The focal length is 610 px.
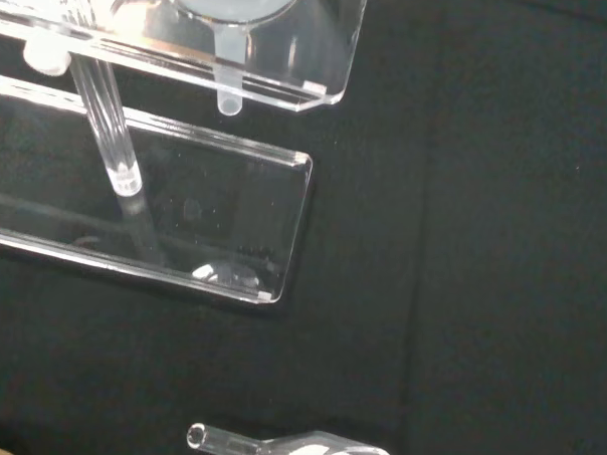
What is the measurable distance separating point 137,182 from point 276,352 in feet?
0.397

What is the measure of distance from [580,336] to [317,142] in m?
0.194

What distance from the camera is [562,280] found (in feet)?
1.213

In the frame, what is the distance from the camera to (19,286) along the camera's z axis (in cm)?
32.5

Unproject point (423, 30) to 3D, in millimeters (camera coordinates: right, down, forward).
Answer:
(84, -138, 431)

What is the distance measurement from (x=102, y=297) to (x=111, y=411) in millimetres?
59

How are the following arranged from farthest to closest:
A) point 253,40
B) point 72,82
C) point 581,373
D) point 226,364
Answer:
point 72,82, point 581,373, point 226,364, point 253,40

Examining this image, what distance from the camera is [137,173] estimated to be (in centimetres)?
33.5

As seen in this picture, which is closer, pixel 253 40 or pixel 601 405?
pixel 253 40

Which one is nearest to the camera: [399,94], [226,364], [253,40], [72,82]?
[253,40]

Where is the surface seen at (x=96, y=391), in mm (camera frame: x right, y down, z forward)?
(-103, 82, 310)

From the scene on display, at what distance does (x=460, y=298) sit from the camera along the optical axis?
0.356 metres

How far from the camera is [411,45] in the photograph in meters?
0.424

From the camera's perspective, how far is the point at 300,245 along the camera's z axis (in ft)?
1.165

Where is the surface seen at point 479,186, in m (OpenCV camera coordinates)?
(0.111, -0.026, 0.388)

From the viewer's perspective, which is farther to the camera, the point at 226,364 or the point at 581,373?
the point at 581,373

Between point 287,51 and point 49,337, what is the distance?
0.707 ft

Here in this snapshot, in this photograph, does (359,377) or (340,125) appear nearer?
(359,377)

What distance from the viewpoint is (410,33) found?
1.406 ft

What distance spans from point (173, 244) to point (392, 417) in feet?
0.497

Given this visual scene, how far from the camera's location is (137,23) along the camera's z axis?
17.7cm

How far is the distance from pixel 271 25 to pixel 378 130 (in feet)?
0.724

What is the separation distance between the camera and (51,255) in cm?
33.3
